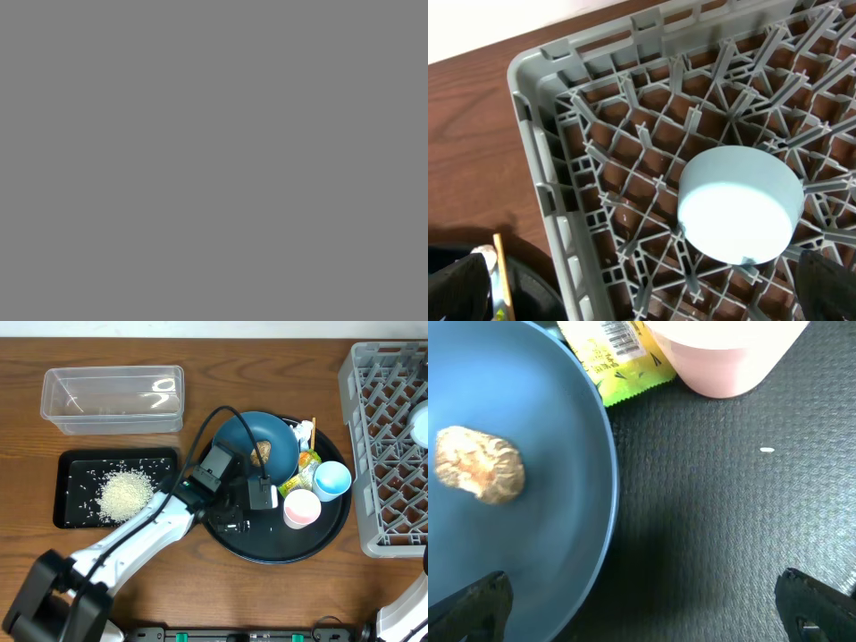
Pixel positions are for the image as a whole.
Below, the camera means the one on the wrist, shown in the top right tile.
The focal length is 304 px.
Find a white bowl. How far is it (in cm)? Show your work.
Pixel: (740, 205)
Edge pixels: (679, 185), (796, 225)
Size in pixels = √((796 - 679)² + (225 - 185)²) = 124 px
Real size ≈ 10.4 cm
Depth = focal length · real size / size in pixels = 304 · 10.4 / 124 = 25.5 cm
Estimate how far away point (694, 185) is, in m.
0.268
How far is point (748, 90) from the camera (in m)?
0.333
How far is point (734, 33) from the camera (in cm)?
36.3
